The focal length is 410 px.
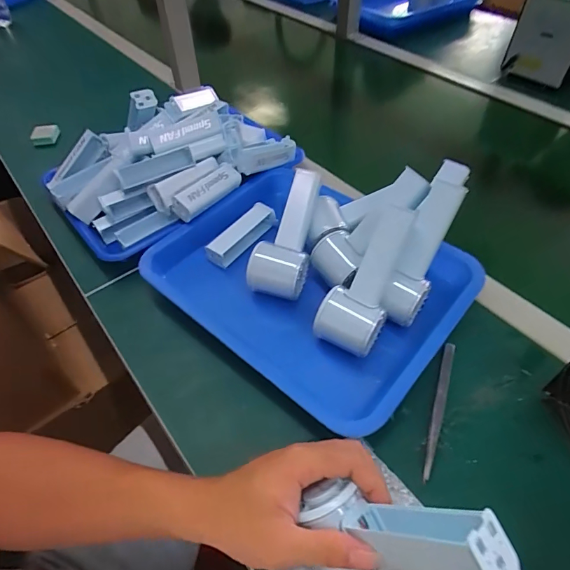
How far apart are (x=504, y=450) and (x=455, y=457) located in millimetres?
46

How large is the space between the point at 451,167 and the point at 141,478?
45.0cm

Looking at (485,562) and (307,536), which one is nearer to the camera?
(485,562)

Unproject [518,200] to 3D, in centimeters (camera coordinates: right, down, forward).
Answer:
(64.9, -23.5, 113.5)

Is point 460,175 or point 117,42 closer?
point 460,175

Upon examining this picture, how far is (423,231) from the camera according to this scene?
1.327 feet

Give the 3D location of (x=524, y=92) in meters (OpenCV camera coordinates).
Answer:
(0.486, -0.392, 0.830)

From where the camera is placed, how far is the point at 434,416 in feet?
1.222

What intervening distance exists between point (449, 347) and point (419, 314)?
1.81 inches

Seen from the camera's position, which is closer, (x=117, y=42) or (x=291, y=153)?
(x=291, y=153)

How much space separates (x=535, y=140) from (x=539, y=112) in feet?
0.314

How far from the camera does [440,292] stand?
1.486 feet

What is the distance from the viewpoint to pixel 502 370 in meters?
0.410

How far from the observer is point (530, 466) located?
0.355m

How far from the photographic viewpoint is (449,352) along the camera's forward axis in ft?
1.385

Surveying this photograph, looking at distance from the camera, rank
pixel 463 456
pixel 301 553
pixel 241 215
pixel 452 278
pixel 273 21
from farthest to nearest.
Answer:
pixel 273 21 → pixel 241 215 → pixel 452 278 → pixel 463 456 → pixel 301 553

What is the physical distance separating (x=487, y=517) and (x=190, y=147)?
1.692 ft

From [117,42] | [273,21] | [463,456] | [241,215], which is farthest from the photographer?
[273,21]

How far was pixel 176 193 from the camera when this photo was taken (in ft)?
1.658

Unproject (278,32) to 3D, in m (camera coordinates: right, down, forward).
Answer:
(-0.023, -0.877, 1.419)

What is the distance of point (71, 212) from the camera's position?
0.545m

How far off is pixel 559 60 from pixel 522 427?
0.705 m

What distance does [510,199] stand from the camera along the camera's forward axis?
1144 mm
